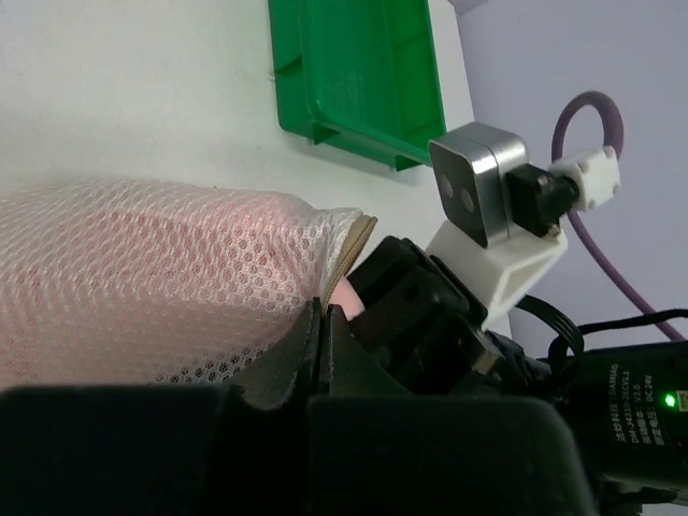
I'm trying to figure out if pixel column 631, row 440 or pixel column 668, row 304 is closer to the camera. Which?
Pixel column 631, row 440 is closer to the camera.
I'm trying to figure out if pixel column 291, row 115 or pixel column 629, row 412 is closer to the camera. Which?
Pixel column 629, row 412 is closer to the camera.
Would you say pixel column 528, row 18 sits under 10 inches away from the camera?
No.
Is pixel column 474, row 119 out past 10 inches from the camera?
Yes.
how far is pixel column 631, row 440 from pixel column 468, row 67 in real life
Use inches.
Straight line: 33.4 inches.
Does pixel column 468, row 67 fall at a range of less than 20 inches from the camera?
No.
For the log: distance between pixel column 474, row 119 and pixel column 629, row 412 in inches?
Close to 31.1 inches.
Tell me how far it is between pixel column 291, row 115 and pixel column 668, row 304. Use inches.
Roughly 26.1 inches.
